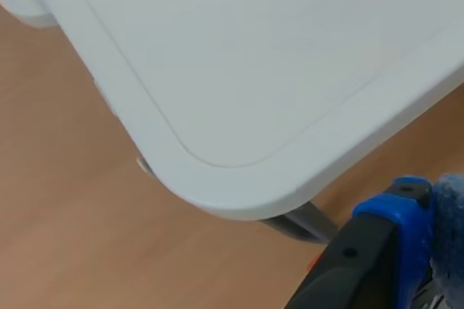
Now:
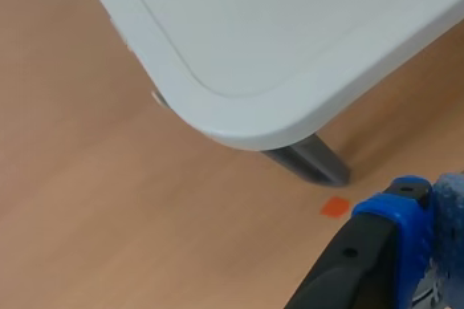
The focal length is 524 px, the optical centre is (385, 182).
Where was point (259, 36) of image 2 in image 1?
[250, 104]
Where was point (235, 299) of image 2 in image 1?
out of view
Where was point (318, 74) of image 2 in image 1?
[312, 144]
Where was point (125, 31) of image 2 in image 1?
[110, 96]
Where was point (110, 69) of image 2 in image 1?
[89, 119]
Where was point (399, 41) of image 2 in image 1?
[395, 111]
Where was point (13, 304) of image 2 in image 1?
out of view
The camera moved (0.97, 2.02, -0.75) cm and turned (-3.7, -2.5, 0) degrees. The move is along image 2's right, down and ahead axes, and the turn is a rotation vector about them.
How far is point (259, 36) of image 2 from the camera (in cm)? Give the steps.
Same point in image 1: (250, 104)
Lens distortion: small
Without the rotation = (250, 104) rotated by (3.7, 2.5, 0) degrees = (273, 70)
Parallax in y = 70 - 36 = 34 px
Pixels from centre = 70 - 182 = -112 px
Depth = (focal length × move down - pixels from centre × move ahead) / parallax = (524 × 2.02 - (-112) × (-0.75)) / 34 = (1058.48 - 84) / 34 = 974.48 / 34 = 28.7 cm
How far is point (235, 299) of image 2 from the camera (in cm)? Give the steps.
Same point in image 1: out of view, so can't triangulate
Depth by eye ≈ 49.9 cm
